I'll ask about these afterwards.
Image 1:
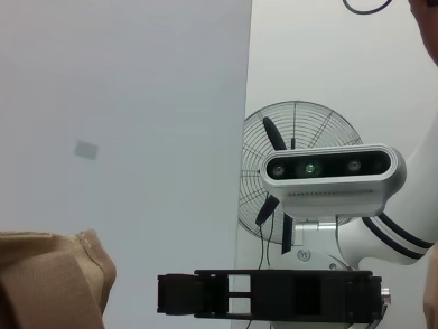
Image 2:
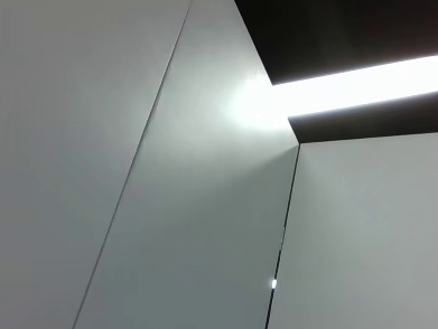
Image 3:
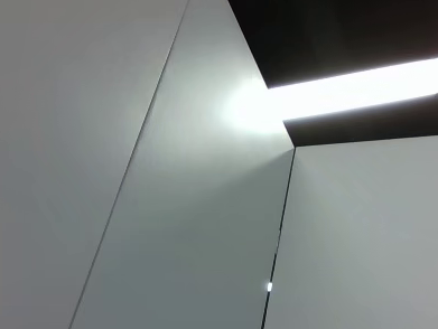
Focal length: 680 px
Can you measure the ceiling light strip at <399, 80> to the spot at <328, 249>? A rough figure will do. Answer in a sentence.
I get 168 centimeters.
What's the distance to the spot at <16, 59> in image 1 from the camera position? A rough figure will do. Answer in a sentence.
That's 92 centimeters.
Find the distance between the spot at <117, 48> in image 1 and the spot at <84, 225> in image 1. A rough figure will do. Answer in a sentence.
I'd say 24 centimeters.
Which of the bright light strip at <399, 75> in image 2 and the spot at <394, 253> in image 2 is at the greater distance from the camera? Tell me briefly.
The bright light strip at <399, 75> in image 2.
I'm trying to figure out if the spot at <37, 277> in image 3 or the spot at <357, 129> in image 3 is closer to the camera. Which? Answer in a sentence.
The spot at <37, 277> in image 3 is nearer the lens.
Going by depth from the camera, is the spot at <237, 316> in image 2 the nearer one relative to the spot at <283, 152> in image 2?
yes
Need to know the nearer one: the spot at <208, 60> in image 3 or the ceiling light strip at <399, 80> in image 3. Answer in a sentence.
I'd say the spot at <208, 60> in image 3.
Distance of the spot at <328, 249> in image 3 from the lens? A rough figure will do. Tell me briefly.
Somewhere near 108 centimeters.
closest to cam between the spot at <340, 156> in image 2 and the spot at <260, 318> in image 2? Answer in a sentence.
That's the spot at <260, 318> in image 2.
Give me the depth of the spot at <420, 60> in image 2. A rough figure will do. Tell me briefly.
Looks like 251 centimeters.
